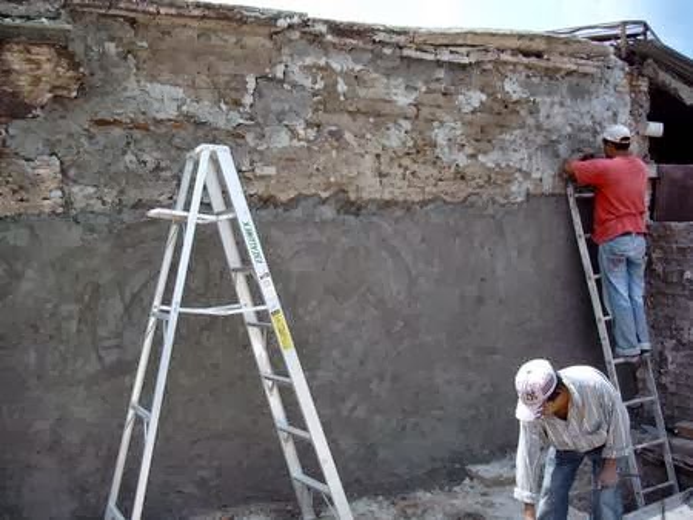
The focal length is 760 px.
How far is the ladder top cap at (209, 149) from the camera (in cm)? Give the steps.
Opposite edges: (193, 150), (229, 146)
Physical size: about 16.6 cm
Apparent size = sqrt((229 - 193)^2 + (150 - 146)^2) = 36 px
Distance = focal length * physical size / apparent size = 760 * 16.6 / 36 = 350.4 cm
